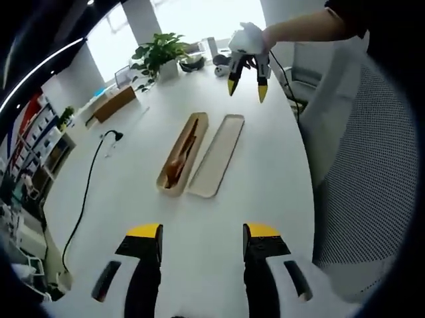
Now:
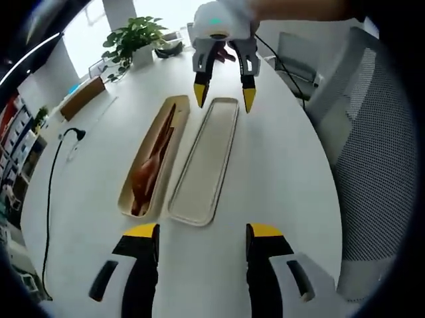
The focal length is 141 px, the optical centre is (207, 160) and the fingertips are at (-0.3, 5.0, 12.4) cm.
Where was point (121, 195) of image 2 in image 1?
[159, 177]
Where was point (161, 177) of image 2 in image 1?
[185, 170]
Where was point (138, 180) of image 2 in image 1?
[170, 169]
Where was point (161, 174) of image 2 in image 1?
[185, 168]
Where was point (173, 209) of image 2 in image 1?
[192, 186]
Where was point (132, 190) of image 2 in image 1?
[166, 174]
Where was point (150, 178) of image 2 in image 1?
[179, 168]
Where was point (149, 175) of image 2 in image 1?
[178, 166]
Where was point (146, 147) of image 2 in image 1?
[176, 149]
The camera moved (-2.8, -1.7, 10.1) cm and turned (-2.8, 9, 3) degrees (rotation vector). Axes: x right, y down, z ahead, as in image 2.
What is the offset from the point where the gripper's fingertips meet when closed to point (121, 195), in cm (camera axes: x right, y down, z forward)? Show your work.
Same point in image 1: (159, 177)
Lens distortion: too large to triangulate
Depth by eye ≈ 15.2 cm
Right of the camera ≈ -10.9 cm
Down from the camera ≈ 4.4 cm
Offset = (right, down, depth) - fingertips = (-10.9, 4.4, 15.2) - (-0.3, 5.0, 12.4) = (-10.6, -0.6, 2.8) cm
Between the fingers? no
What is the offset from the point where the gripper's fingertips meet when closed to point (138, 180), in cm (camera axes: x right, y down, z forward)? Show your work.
Same point in image 1: (170, 169)
Lens distortion: too large to triangulate
Depth by eye ≈ 16.9 cm
Right of the camera ≈ -9.1 cm
Down from the camera ≈ 2.6 cm
Offset = (right, down, depth) - fingertips = (-9.1, 2.6, 16.9) - (-0.3, 5.0, 12.4) = (-8.8, -2.4, 4.5) cm
Between the fingers? no
